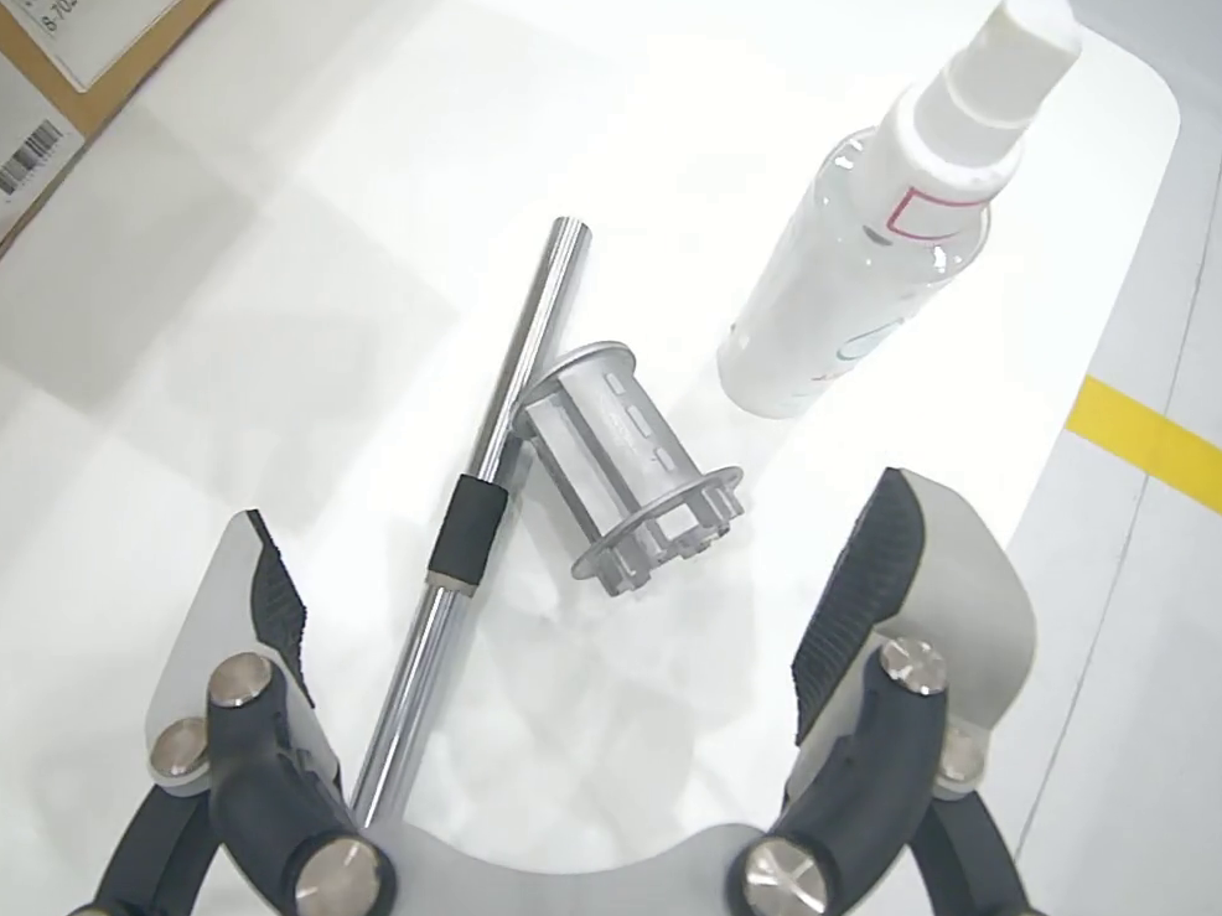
Suppose a detector swapped the horizontal pixel positions of the bottle located at (890, 217) and the thin metal rod located at (389, 766), with x growing rightward. Would the x-value it gives the thin metal rod located at (389, 766) be too small or too large?
too large
Which side edge, right or left, could the thin metal rod located at (389, 766) reach with the shorter sideways trip?
left
If this image were projected onto a see-through screen, is the bottle located at (890, 217) on the left or right for viewers on the projector's side?
right
Would the thin metal rod located at (389, 766) need a longer hook than the bottle located at (890, 217) to pull it in to the camera?
yes
With depth measured from the camera, does `depth(the thin metal rod located at (389, 766)) > depth(the bottle located at (890, 217))` hold?
yes
